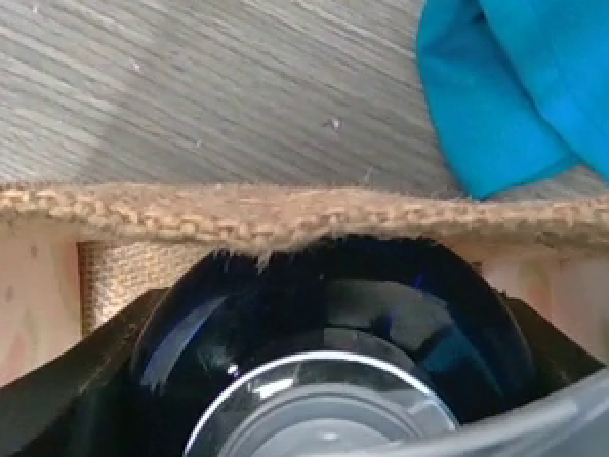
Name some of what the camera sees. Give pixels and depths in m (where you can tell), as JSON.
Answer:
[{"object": "dark blue pump bottle", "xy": [316, 310], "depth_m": 0.096}, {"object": "bag", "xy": [316, 218]}]

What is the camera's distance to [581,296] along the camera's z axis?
0.447 feet

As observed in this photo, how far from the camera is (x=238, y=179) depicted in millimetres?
238

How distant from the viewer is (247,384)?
0.09 m

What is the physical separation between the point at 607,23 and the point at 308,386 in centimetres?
16.8

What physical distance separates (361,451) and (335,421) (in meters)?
0.01

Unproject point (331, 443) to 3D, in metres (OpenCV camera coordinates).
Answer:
(0.003, 0.021, 0.081)

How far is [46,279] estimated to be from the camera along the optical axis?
20.2 centimetres

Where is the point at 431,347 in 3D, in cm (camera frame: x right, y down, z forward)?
(1.5, 1.4, 9.7)

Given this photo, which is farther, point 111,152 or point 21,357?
point 111,152

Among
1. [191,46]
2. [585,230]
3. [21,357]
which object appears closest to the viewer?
[585,230]

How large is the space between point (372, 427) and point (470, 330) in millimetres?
23

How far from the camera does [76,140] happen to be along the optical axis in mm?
240

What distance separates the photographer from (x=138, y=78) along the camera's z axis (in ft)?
0.79

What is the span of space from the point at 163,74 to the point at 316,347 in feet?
0.54

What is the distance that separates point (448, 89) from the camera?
22.8 cm

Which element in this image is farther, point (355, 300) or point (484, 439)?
point (355, 300)

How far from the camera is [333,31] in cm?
23.7
